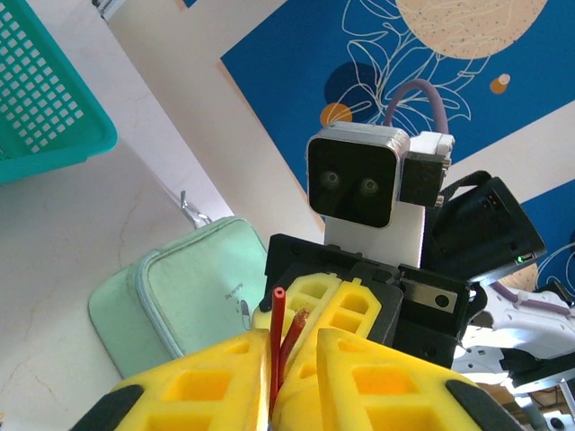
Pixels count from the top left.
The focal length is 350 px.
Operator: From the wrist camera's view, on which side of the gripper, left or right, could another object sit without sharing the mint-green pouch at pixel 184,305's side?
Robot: Right.
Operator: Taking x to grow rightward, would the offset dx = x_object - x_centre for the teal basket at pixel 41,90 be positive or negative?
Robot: Negative.
